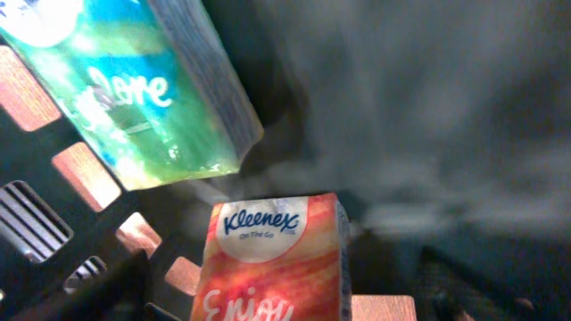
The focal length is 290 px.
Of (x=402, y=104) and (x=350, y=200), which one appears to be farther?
(x=350, y=200)

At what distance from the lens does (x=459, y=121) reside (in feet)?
0.270

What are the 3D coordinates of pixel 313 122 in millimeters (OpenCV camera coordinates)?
(9, -13, 94)

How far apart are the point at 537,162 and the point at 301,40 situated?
7.6cm

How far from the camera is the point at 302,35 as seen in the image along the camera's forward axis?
0.269 feet

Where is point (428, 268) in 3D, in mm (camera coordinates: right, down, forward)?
(42, 32, 85)

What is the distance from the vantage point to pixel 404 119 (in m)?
0.086

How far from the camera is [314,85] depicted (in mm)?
88

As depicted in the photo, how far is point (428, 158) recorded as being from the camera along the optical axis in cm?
9.0

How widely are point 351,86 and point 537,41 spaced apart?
0.146 ft

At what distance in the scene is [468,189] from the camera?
9.1 centimetres

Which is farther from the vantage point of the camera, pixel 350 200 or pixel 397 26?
pixel 350 200

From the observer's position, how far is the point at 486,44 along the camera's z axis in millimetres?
72

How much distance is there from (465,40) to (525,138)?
0.033 meters

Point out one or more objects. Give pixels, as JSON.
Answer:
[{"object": "orange kleenex pack", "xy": [271, 262]}, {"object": "green tissue pack", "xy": [134, 89]}]

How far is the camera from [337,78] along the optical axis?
8.6 cm

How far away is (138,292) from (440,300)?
3.39 inches

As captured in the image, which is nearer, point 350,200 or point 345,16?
point 345,16
